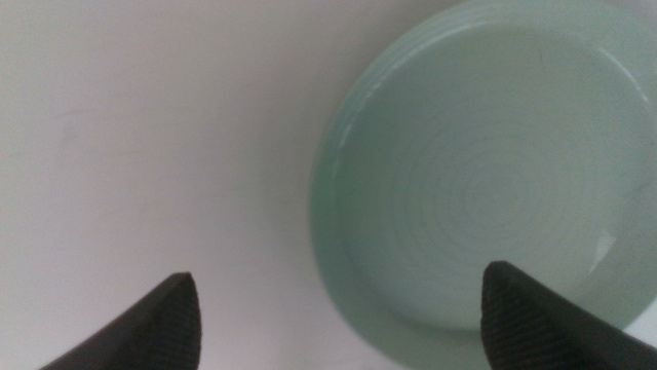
**Question:** Estimate depth: pixel <72, 299>.
**Answer:** 22.1 cm

**Question:** Between pixel <437, 241> and pixel <368, 309>, what's the distance?
**Answer:** 4.7 cm

**Question:** ok so pixel <77, 21> and pixel <437, 241>, which one is further away from the camera in this shot
**Answer:** Pixel <437, 241>

**Question:** What's the distance to pixel <350, 284> from the camera position?
**Answer:** 22.3 cm

**Question:** Pixel <264, 302> closer than 18 cm to the lens?
**Answer:** No

